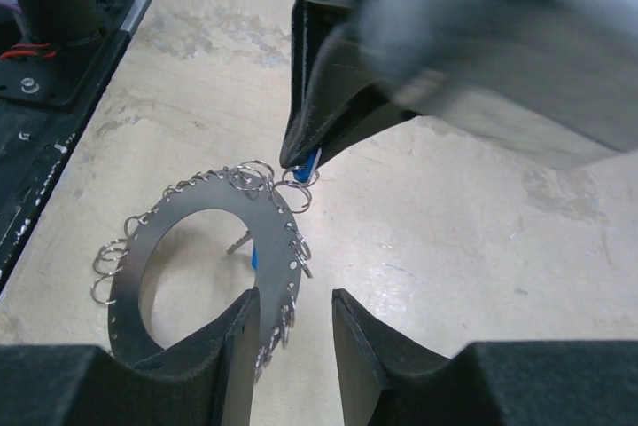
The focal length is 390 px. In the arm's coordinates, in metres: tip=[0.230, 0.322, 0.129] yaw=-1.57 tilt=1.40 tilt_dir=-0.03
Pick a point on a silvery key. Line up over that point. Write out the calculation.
Silvery key: pixel (239, 241)
Where the gripper would land: (280, 327)
Error right in the picture ≈ -0.024 m
Error up in the picture ≈ 0.083 m
Picture right, in the arm's axes = (cos(yaw), sin(yaw)) = (cos(-1.57), sin(-1.57)) = (0.001, -1.000)
Picture up, in the arm's axes = (-sin(yaw), cos(yaw)) = (1.000, 0.001)
Move = error right × picture right + error up × picture up = -0.024 × (0.001, -1.000) + 0.083 × (1.000, 0.001) = (0.083, 0.024) m
New position = tip + move = (0.230, 0.322) + (0.083, 0.024) = (0.313, 0.346) m
Length of the move = √(0.083² + 0.024²) = 0.086 m
Lined up already (within 0.02 m)? 0.086 ≥ 0.02, so no
